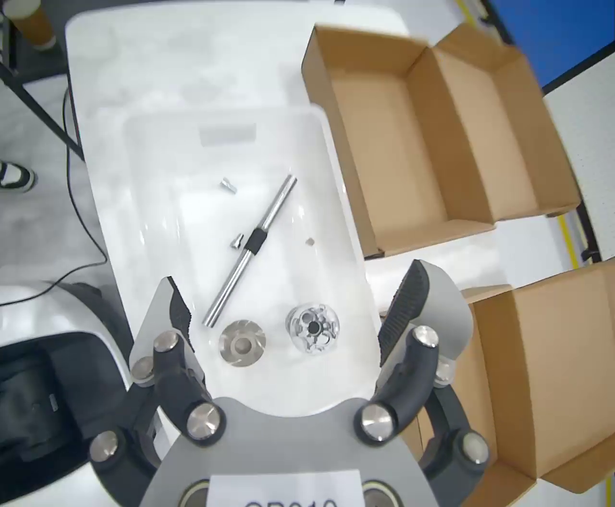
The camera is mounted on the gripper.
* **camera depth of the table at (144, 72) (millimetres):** 280
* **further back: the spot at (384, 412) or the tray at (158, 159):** tray at (158, 159)
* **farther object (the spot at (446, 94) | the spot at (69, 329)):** spot at (69, 329)
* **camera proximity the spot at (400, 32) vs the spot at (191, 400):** spot at (191, 400)
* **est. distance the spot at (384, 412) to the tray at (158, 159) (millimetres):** 325
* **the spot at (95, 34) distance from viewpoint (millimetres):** 264
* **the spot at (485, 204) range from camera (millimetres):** 339
